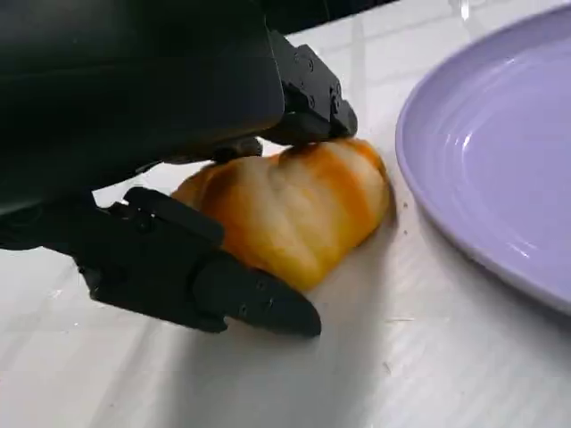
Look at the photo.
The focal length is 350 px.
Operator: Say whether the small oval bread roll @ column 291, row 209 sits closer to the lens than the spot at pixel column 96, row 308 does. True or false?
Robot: true
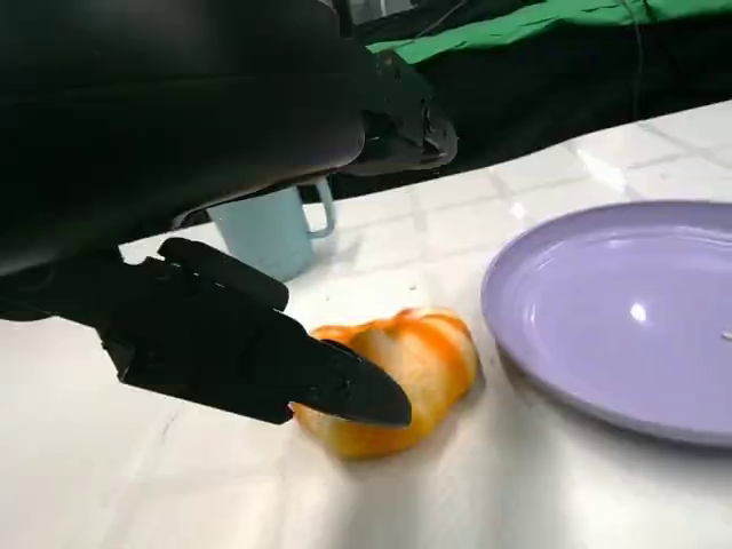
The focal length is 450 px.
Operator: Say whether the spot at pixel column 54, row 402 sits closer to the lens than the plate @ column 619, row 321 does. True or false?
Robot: false
